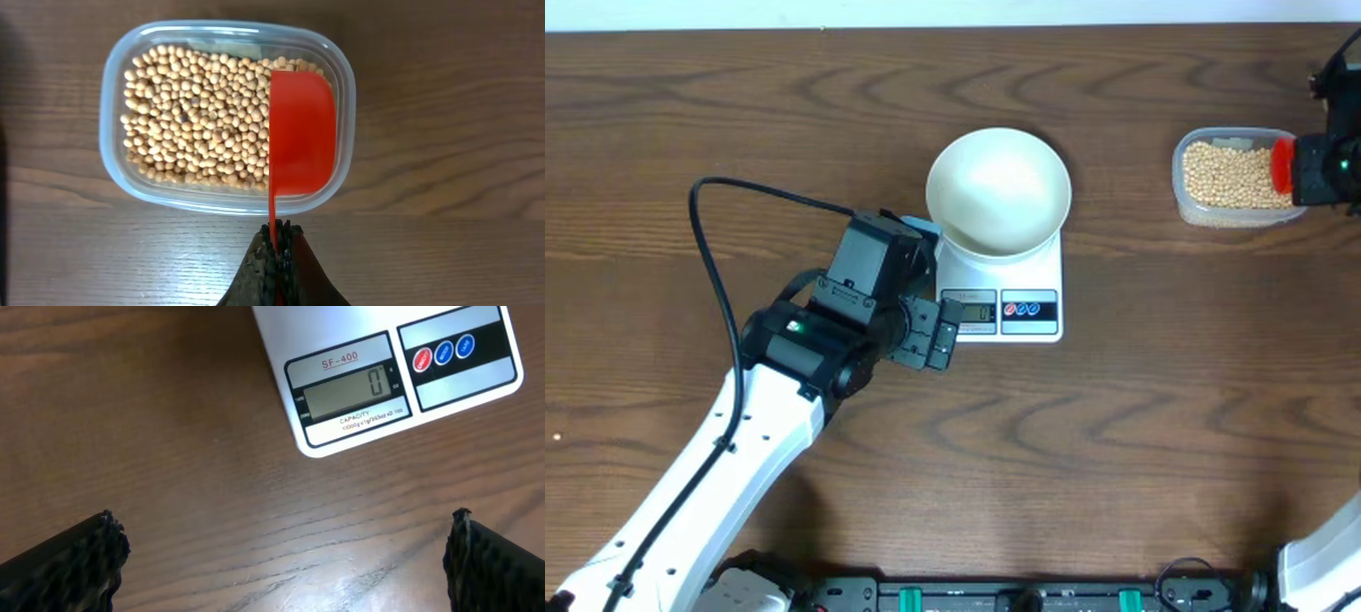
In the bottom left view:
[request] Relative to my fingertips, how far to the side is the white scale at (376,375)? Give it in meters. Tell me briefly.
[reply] 0.054 meters to the right.
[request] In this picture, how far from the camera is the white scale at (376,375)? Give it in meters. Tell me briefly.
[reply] Its depth is about 0.224 meters.
